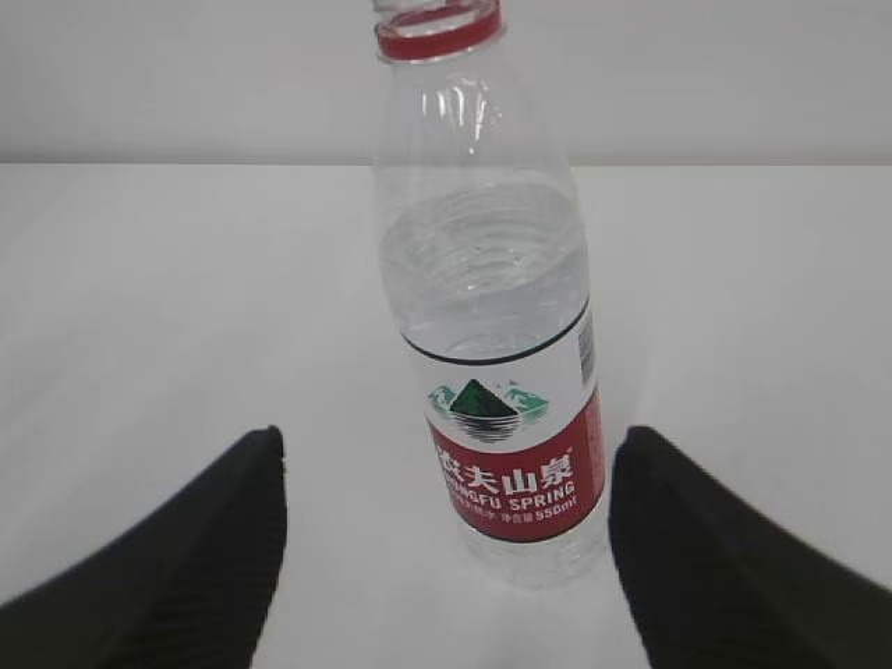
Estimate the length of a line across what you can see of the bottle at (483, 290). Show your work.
Physical size ≈ 6.2 cm
Edges: (388, 298), (588, 282)
Apparent size = √((588 − 388)² + (298 − 282)²) = 201 px
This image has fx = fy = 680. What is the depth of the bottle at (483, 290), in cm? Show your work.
Distance from the camera = focal length × physical size / apparent size = 680 × 6.2 / 201 = 21.0 cm
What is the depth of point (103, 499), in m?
0.361
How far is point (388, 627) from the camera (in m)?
0.275
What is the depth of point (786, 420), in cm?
31.5
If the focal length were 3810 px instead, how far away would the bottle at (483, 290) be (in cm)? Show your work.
Distance from the camera = focal length × physical size / apparent size = 3810 × 6.2 / 201 = 117.5 cm
